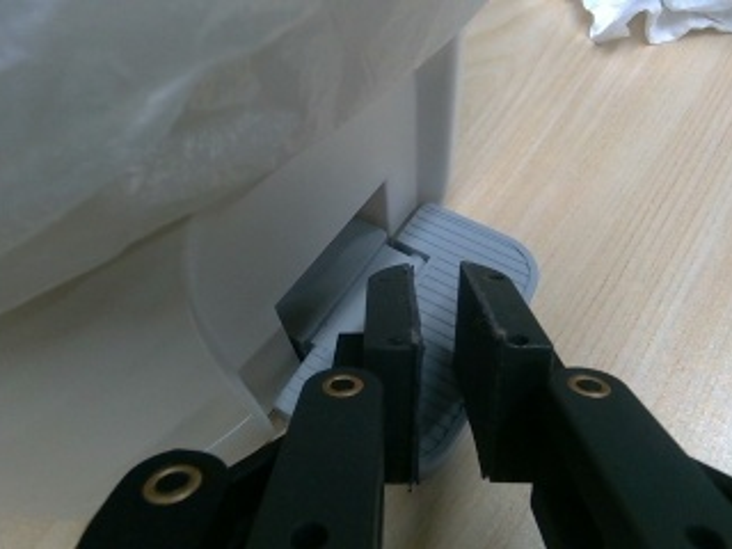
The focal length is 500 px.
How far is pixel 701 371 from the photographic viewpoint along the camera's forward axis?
4.43 inches

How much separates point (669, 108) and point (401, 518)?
16.3cm

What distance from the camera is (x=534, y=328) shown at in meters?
0.074

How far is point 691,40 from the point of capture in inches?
7.60

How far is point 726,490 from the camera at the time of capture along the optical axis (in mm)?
53

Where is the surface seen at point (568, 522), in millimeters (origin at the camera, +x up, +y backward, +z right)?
(-31, -61, 25)

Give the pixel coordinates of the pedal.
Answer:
(479,259)

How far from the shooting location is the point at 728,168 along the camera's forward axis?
0.149 metres

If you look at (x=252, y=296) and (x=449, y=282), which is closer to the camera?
(x=252, y=296)

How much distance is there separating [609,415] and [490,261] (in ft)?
0.229

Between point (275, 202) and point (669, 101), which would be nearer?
point (275, 202)

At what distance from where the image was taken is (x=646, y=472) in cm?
5.0

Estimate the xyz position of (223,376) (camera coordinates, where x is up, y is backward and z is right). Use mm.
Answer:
(-17, -82, -23)

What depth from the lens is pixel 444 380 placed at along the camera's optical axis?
9.8cm

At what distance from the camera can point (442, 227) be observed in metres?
0.133

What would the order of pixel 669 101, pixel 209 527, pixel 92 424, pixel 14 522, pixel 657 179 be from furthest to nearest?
pixel 669 101, pixel 657 179, pixel 14 522, pixel 92 424, pixel 209 527

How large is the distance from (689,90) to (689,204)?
61mm
